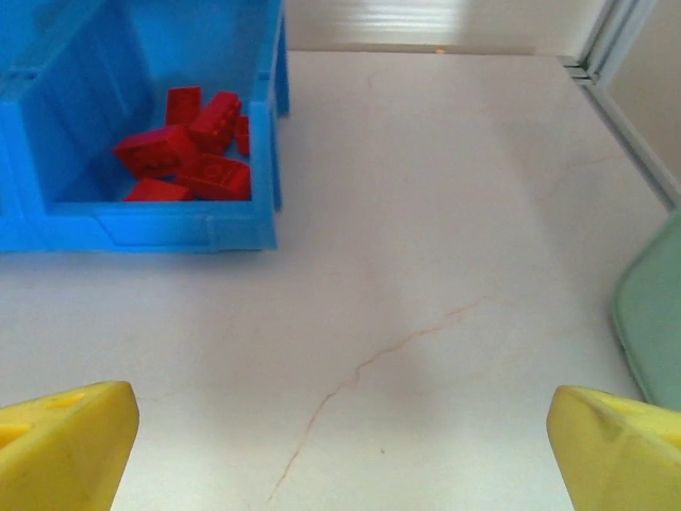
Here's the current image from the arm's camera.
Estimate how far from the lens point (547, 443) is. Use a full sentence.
Relative to the camera, point (547, 443) sits at a depth of 23.2 centimetres.
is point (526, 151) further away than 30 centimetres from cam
yes
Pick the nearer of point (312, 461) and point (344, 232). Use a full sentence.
From the camera's viewpoint, the closer of point (312, 461) and point (344, 232) is point (312, 461).
